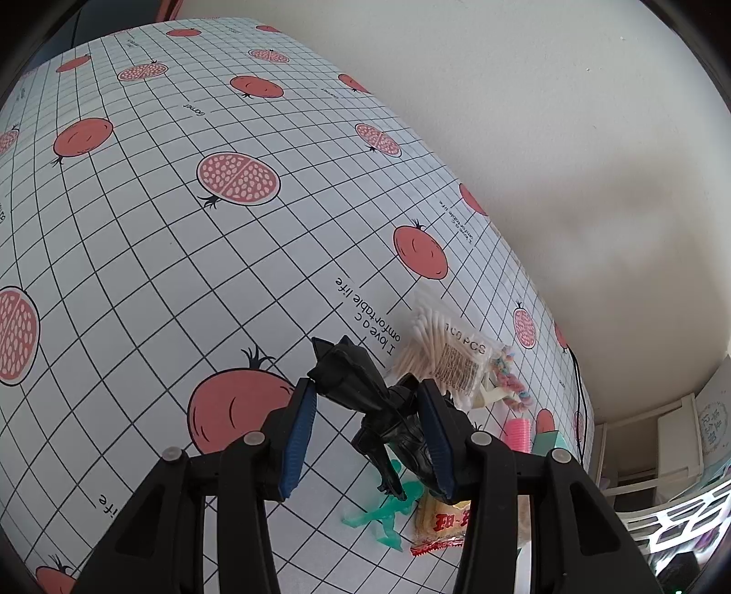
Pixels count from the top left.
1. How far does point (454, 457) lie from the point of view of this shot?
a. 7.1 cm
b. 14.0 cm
a. 7.1 cm
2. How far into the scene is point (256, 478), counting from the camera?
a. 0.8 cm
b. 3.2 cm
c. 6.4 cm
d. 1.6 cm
c. 6.4 cm
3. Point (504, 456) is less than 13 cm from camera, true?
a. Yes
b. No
a. Yes
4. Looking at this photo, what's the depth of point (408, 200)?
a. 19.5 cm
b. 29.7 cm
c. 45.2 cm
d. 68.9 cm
b. 29.7 cm
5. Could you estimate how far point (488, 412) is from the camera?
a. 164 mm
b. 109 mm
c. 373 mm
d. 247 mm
d. 247 mm
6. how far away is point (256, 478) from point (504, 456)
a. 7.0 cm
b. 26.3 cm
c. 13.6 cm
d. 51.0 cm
a. 7.0 cm
